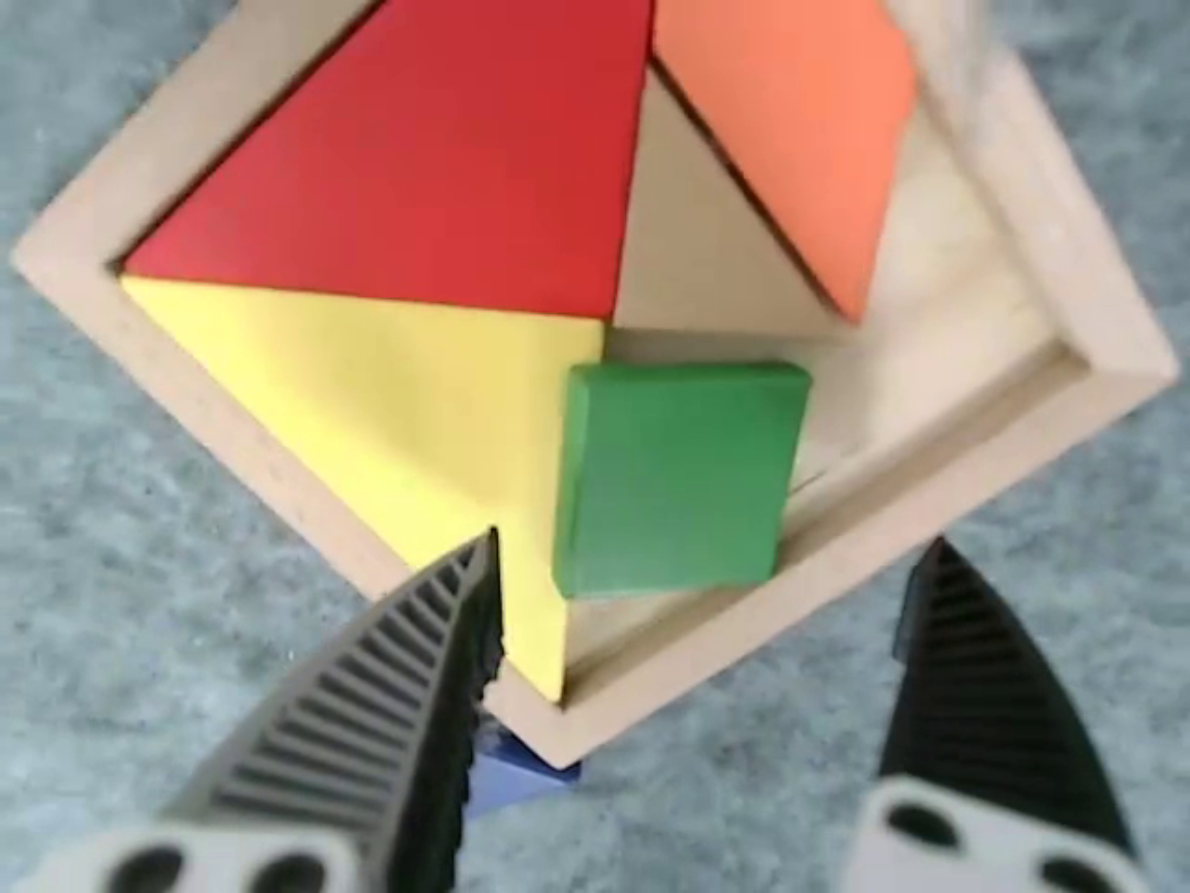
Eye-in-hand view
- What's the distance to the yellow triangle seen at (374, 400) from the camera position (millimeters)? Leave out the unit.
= 128
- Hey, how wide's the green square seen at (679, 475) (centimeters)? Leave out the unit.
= 3.5
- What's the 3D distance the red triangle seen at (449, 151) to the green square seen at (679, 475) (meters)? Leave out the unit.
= 0.057
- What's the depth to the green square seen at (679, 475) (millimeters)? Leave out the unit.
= 128
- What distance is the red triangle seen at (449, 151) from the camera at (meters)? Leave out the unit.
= 0.114
